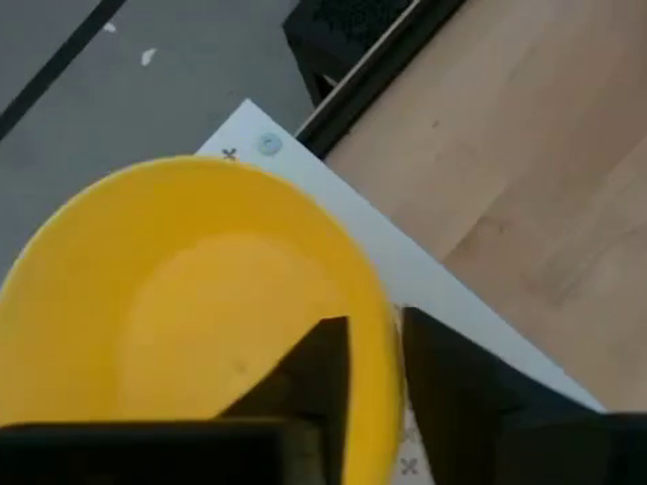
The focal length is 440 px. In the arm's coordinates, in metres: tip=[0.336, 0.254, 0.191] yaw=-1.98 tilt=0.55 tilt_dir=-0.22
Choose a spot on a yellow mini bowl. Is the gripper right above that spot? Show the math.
Yellow mini bowl: at (189, 264)
Going straight down, the gripper lands at: (379, 329)
Gap right in the picture ≈ -0.064 m
Gap up in the picture ≈ 0.021 m
Picture right, in the arm's axes = (cos(yaw), sin(yaw)) = (cos(-1.98), sin(-1.98)) = (-0.398, -0.917)
Picture up, in the arm's axes = (-sin(yaw), cos(yaw)) = (0.917, -0.398)
Move = gap right × picture right + gap up × picture up = -0.064 × (-0.398, -0.917) + 0.021 × (0.917, -0.398) = (0.045, 0.050) m
New position = tip + move = (0.336, 0.254) + (0.045, 0.050) = (0.381, 0.304) m
Length of the move = √(0.045² + 0.050²) = 0.067 m
Lined up (within 0.02 m)? 0.067 ≥ 0.02, so no
